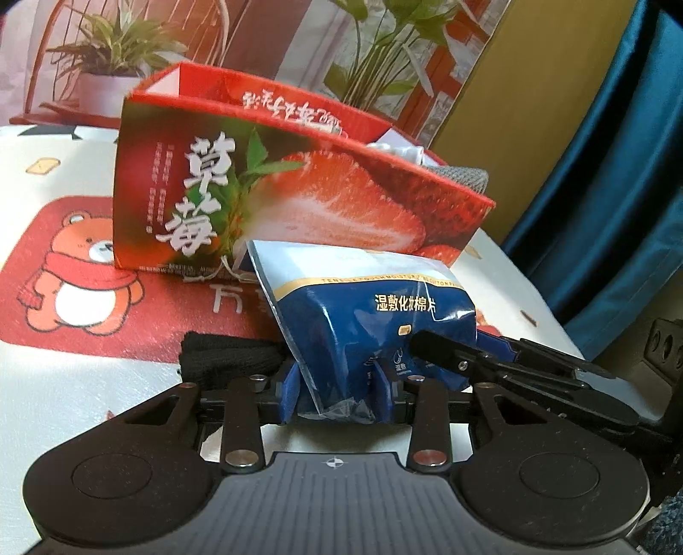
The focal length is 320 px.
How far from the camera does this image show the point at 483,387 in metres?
0.091

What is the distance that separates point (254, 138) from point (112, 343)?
0.472 ft

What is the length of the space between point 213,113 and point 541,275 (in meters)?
0.655

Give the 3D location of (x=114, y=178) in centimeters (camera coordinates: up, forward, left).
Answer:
(6.4, 14.7, 13.0)

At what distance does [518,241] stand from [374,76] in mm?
491

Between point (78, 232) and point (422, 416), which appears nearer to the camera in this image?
point (422, 416)

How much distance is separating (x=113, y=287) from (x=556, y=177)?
0.796m

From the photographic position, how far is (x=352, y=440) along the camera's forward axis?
16.9 cm

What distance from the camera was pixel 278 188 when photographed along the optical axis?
0.614 feet

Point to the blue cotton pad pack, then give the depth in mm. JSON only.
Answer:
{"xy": [367, 324], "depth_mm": 145}

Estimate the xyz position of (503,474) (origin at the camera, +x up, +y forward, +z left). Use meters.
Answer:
(-0.037, 0.048, -0.034)

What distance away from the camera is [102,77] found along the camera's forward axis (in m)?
0.362

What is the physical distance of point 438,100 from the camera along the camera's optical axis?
582 millimetres

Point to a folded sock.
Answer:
[226, 358]

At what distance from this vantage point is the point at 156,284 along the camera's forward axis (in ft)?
0.646

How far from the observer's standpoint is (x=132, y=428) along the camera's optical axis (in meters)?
0.061

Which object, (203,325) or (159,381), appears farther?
(203,325)

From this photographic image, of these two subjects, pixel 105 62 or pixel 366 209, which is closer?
pixel 366 209

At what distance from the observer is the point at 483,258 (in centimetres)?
50.1
